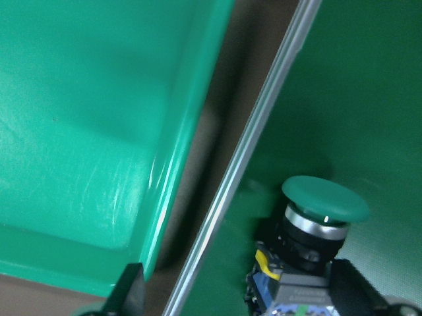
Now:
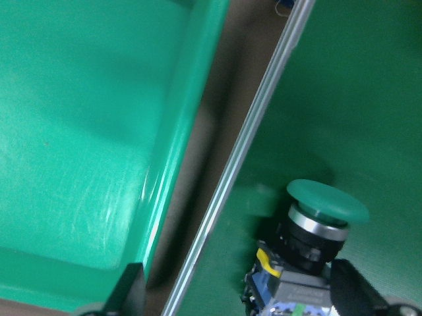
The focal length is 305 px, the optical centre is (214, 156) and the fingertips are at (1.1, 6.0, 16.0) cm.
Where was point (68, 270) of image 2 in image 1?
[76, 249]
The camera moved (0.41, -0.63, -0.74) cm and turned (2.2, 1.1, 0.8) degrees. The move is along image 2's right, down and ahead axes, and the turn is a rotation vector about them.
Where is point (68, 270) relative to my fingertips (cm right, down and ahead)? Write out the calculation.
In image 1: (76, 249)
Lens distortion: small
Without the rotation = (76, 249) rotated by (-2.2, -1.1, -0.8) degrees = (68, 265)
Shift in y = 265 - 270 = -5 px, too small to triangulate
Depth: about 21.9 cm
Right of the camera: about -10.6 cm
Down from the camera: about 8.3 cm
From the fingertips = (right, down, depth) - fingertips = (-10.6, 8.3, 21.9) - (1.1, 6.0, 16.0) = (-11.7, 2.3, 5.9) cm
Is that point where the fingertips would close? no
